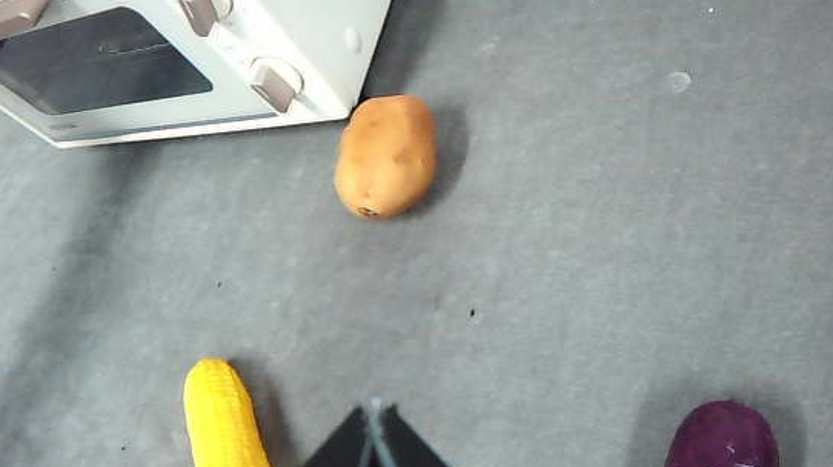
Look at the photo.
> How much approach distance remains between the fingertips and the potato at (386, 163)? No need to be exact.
31 centimeters
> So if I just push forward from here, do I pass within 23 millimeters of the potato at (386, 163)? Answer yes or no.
yes
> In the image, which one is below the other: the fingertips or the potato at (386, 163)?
the fingertips
